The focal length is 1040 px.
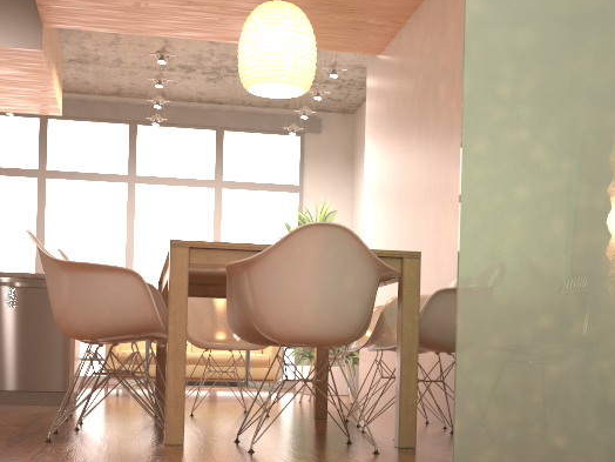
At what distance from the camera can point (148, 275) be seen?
40.4 ft

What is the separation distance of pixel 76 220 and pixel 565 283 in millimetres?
9988

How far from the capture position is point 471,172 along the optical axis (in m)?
2.84

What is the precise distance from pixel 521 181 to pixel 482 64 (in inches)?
13.2

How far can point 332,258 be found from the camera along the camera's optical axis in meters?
3.89

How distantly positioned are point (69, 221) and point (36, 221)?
369 mm

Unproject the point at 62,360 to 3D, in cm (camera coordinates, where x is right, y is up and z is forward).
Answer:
(-167, -88, 706)

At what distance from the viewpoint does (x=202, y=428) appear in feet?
16.7

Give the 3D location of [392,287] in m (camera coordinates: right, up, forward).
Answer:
(0.63, -0.42, 7.60)

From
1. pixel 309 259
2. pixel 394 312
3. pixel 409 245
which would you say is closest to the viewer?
pixel 309 259

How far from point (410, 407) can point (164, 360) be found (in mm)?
2213

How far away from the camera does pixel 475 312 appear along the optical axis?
280cm

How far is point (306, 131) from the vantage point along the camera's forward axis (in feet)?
41.9

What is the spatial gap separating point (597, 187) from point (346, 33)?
523 cm

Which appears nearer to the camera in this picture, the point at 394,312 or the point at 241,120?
the point at 394,312

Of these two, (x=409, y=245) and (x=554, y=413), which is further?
(x=409, y=245)

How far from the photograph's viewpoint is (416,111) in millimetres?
7229

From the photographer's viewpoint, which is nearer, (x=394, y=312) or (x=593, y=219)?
(x=593, y=219)

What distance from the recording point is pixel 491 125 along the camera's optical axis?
287 centimetres

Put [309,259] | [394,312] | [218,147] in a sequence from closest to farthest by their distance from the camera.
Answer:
[309,259], [394,312], [218,147]

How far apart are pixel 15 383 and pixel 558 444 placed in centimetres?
498

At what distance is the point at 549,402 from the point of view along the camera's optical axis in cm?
280

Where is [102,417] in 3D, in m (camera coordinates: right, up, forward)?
(-1.15, -1.05, 5.76)
